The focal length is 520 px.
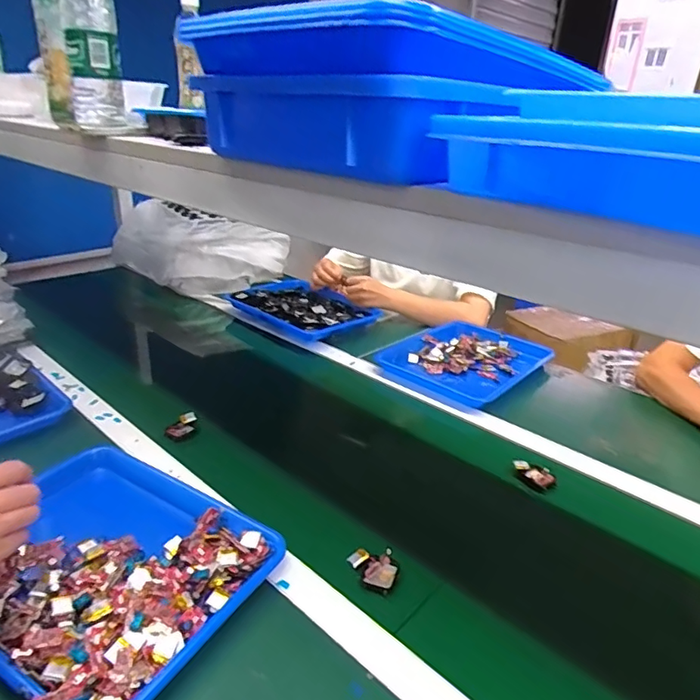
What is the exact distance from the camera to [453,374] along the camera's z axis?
98.1cm

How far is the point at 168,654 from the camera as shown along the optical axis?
0.463 metres

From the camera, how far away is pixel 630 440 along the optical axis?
883mm

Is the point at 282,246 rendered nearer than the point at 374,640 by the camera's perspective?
No

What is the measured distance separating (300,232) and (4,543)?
1.485 feet

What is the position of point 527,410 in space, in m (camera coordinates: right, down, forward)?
(0.321, 0.109, 0.945)

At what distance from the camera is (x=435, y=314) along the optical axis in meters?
1.169

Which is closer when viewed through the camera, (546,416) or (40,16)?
(40,16)

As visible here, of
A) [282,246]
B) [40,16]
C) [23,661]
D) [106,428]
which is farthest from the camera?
[282,246]

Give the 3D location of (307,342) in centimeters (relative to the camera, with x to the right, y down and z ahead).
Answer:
(-8.9, -1.5, 108.8)

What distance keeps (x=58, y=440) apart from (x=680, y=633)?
1180 millimetres

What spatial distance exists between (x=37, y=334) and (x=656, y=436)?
1.178m

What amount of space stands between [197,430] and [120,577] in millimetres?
292

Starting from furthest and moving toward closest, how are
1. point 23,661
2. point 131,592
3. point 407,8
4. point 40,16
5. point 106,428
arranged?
point 106,428 → point 40,16 → point 131,592 → point 23,661 → point 407,8

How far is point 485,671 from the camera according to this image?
51.9cm

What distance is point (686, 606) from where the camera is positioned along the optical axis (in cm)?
102.7

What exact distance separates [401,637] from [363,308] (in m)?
0.735

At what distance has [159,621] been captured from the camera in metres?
0.482

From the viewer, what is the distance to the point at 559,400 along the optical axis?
971mm

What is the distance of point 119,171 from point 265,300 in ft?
1.873

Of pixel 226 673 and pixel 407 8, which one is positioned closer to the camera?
pixel 407 8

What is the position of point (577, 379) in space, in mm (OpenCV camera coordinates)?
(439, 56, 1007)

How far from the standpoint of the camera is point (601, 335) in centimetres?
223.5
